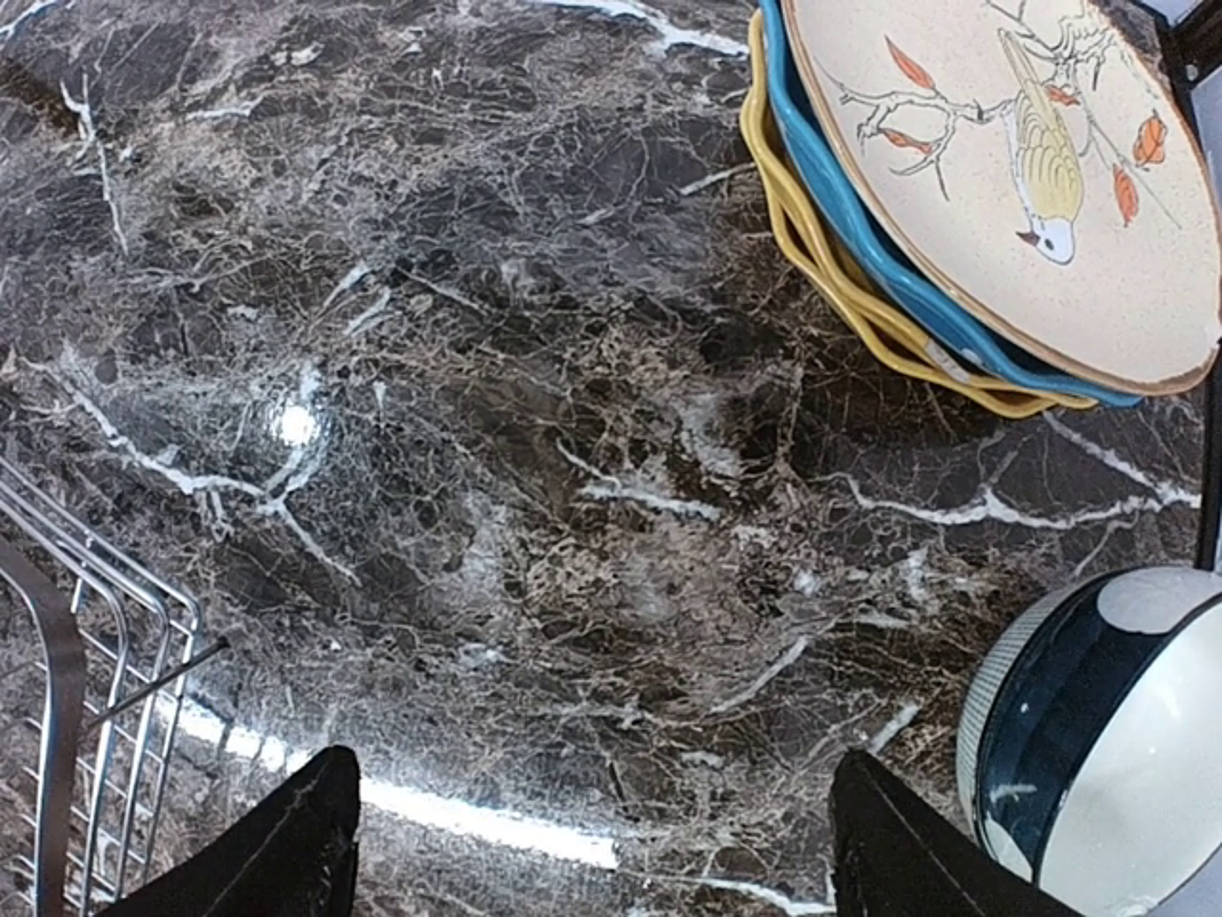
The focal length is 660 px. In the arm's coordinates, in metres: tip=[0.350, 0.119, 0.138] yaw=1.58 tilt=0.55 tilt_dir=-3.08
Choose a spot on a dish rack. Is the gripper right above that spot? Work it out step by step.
Dish rack: pixel (125, 705)
Spot straight below the gripper: (610, 647)
Error right in the image ≈ -0.140 m
Error up in the image ≈ -0.014 m
Image right, in the arm's axes = (cos(yaw), sin(yaw)) = (cos(1.58), sin(1.58)) = (-0.009, 1.000)
Image up, in the arm's axes = (-sin(yaw), cos(yaw)) = (-1.000, -0.009)
Move = error right · image right + error up · image up = -0.140 · (-0.009, 1.000) + (-0.014) · (-1.000, -0.009) = (0.015, -0.140) m
New position = tip + move = (0.350, 0.119) + (0.015, -0.140) = (0.365, -0.021) m
Distance to move = √(0.015² + (-0.140)²) = 0.141 m
Lined up (within 0.02 m)? 0.141 ≥ 0.02, so no
